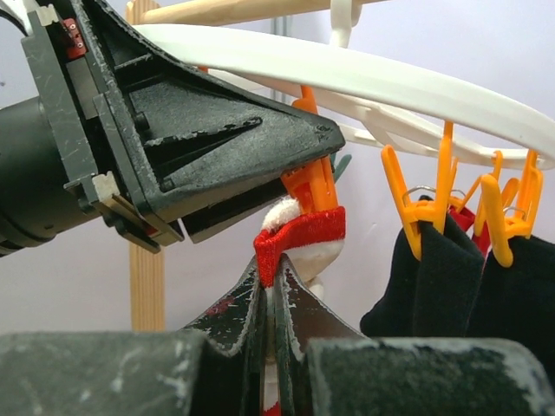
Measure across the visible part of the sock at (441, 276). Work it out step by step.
Actual span ≈ 2.6 cm
Edge pixels: (417, 275), (479, 279)
Span in the image = sqrt((479 - 417)^2 + (279 - 275)^2) = 62 px
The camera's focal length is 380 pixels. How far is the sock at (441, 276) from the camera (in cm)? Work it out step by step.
Distance from the camera = focal length * actual span / span in the image = 380 * 2.6 / 62 = 15.9 cm
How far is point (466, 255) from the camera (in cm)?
15.8
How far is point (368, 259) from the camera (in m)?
0.719
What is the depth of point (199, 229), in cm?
17.6
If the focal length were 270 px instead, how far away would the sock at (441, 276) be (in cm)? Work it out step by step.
Distance from the camera = focal length * actual span / span in the image = 270 * 2.6 / 62 = 11.3 cm
